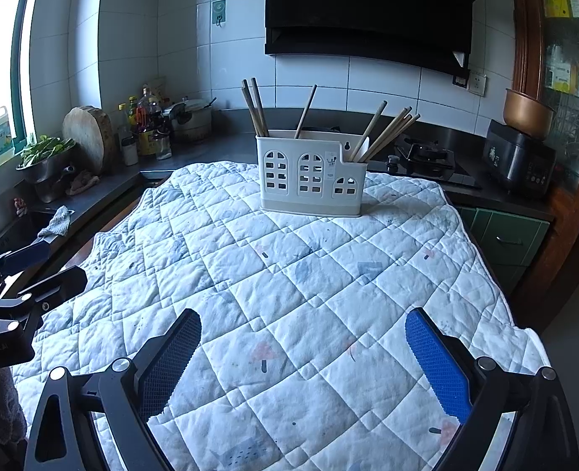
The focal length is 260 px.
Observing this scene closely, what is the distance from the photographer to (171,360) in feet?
0.253

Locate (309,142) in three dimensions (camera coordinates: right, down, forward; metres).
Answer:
(0.031, -0.150, 0.400)

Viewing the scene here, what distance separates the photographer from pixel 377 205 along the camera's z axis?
509 millimetres

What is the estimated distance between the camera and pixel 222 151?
0.913 metres

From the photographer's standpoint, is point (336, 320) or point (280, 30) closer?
point (336, 320)

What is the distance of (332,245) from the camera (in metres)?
0.402

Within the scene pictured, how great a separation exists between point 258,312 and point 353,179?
0.275 metres

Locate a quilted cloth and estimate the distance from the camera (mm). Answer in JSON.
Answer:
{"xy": [293, 289], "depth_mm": 326}

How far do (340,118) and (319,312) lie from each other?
3.295ft

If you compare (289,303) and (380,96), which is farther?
(380,96)

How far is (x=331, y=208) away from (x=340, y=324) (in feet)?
0.795

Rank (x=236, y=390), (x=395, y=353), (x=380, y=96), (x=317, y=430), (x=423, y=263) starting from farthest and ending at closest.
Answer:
(x=380, y=96), (x=423, y=263), (x=395, y=353), (x=236, y=390), (x=317, y=430)

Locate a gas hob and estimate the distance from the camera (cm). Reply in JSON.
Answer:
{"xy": [423, 159], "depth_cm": 82.1}

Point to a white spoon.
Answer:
[363, 147]

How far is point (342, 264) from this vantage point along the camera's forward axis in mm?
365

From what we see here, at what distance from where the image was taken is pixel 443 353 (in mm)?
67

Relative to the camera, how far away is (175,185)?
0.612 metres

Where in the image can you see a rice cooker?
[520, 159]

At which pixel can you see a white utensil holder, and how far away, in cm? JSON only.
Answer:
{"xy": [310, 175], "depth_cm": 43.5}

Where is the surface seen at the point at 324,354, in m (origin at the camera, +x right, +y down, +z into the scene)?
(0.035, 0.124, 0.247)

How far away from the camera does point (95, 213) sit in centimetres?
61.6

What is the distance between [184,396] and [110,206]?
715 mm
